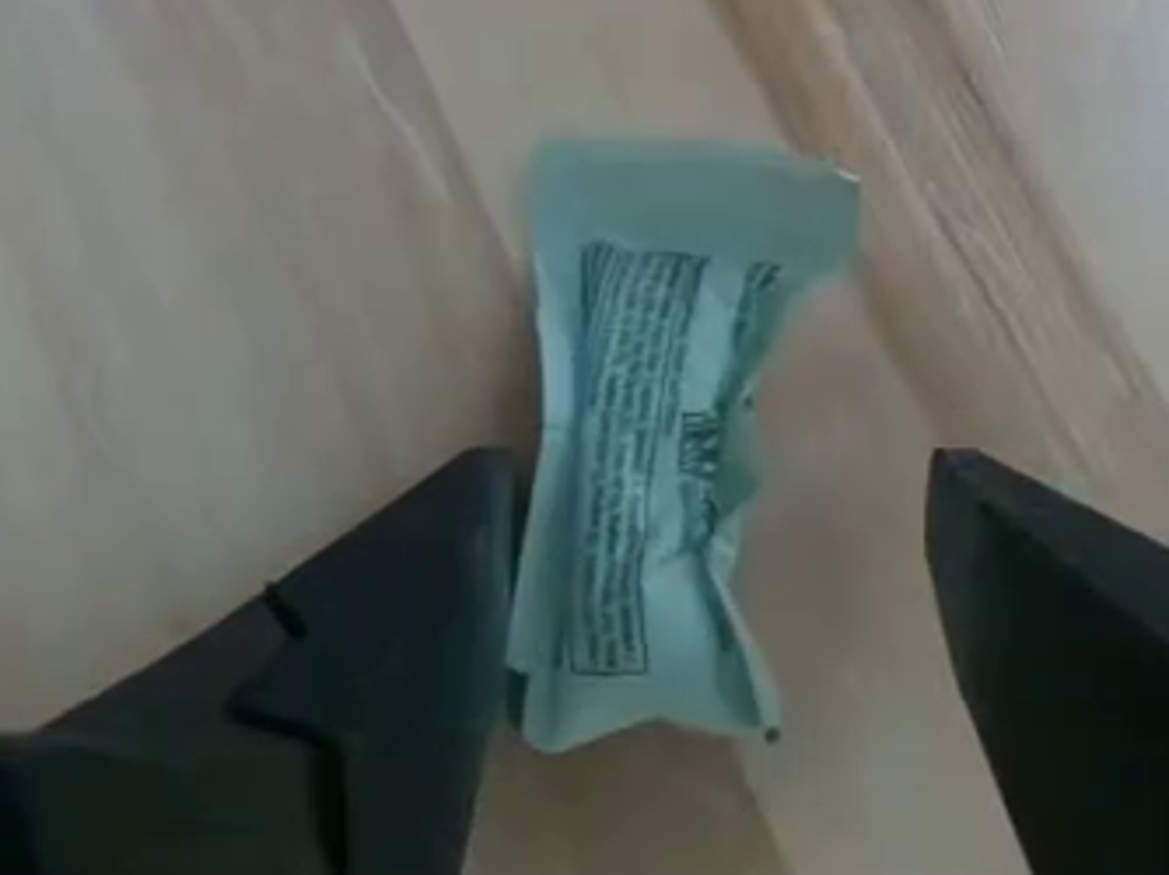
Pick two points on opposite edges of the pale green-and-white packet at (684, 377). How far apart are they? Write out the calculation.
Actual size ~ 5.4 cm
Opposite edges: (669, 717), (696, 144)
Size in the image = sqrt((696 - 669)**2 + (717 - 144)**2) = 574 px
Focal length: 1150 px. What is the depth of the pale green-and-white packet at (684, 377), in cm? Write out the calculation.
Depth = focal length * actual size / size in the image = 1150 * 5.4 / 574 = 10.8 cm
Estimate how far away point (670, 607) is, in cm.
10.5
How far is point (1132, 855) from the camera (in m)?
0.074
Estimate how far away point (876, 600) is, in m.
0.113
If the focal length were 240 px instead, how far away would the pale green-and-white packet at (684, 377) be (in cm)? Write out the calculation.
Depth = focal length * actual size / size in the image = 240 * 5.4 / 574 = 2.3 cm
